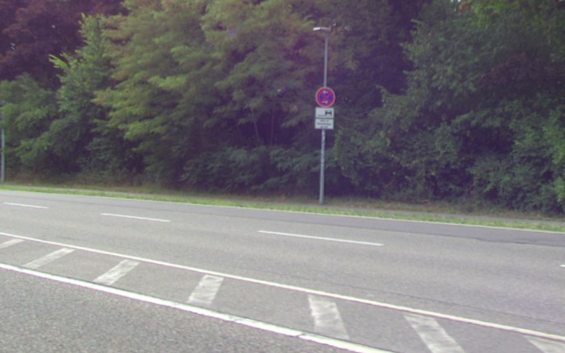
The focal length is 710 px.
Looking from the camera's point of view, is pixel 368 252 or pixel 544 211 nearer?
pixel 368 252

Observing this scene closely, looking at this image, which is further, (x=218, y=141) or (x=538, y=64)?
(x=218, y=141)

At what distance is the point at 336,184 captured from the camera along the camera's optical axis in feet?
73.8

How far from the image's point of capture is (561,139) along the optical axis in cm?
1674

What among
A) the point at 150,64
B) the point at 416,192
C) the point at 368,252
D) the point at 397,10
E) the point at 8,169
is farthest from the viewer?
the point at 8,169

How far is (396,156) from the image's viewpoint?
842 inches

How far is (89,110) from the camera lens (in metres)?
35.4

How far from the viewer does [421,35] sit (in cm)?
2090

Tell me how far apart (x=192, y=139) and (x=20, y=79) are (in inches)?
599

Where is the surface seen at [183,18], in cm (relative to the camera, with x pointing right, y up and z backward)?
(-357, 561, -2573)

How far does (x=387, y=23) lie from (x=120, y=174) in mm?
17564

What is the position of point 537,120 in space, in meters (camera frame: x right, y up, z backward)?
(6.66, 1.41, -17.93)

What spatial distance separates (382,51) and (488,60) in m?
5.53

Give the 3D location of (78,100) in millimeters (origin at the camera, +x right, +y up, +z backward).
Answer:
(-9353, 3433, -33266)

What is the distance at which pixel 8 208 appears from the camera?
817 inches

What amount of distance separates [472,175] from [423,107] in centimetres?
244

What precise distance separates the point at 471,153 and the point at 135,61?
46.4 feet

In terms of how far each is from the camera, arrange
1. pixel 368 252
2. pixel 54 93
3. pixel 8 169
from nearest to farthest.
pixel 368 252
pixel 54 93
pixel 8 169

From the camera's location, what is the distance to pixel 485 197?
63.0 feet

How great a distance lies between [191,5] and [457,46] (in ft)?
34.0

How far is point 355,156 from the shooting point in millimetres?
21740

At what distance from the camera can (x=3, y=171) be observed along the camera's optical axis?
139 feet

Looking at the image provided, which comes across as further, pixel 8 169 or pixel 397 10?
pixel 8 169
